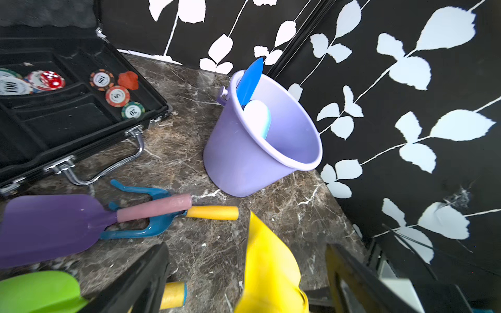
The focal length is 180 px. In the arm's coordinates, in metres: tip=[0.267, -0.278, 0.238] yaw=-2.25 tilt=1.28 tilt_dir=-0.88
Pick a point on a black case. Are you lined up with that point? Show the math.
Black case: pixel (60, 125)
Spot straight below the gripper: (155, 295)
Error right in the image ≈ -0.201 m
Error up in the image ≈ 0.180 m
Image right, in the arm's axes = (cos(yaw), sin(yaw)) = (cos(-2.25), sin(-2.25)) = (-0.628, -0.778)
Image up, in the arm's axes = (-sin(yaw), cos(yaw)) = (0.778, -0.628)
Move = error right × image right + error up × image up = -0.201 × (-0.628, -0.778) + 0.180 × (0.778, -0.628) = (0.266, 0.043) m
New position = tip + move = (0.267, -0.278) + (0.266, 0.043) = (0.533, -0.235) m
Length of the move = √(0.266² + 0.043²) = 0.269 m
Lined up (within 0.02 m)? 0.269 ≥ 0.02, so no
